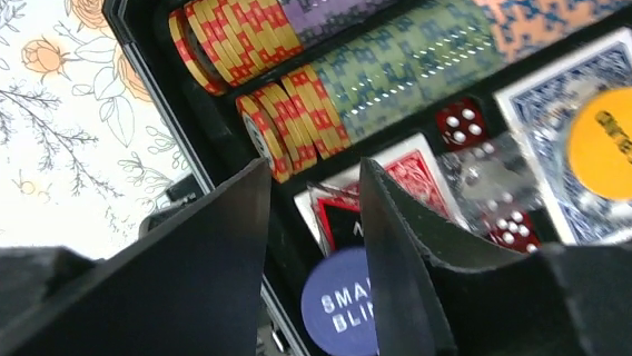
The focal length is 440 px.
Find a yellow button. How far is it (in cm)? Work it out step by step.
Location: (622, 150)
Opposite edges: (622, 88), (622, 199)
Apparent size = 199 - 88 = 111 px
Real size ≈ 4.7 cm
Depth = focal length * real size / apparent size = 440 * 4.7 / 111 = 18.6 cm
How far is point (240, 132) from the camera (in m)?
0.184
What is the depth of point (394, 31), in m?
0.175
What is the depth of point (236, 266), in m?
0.085
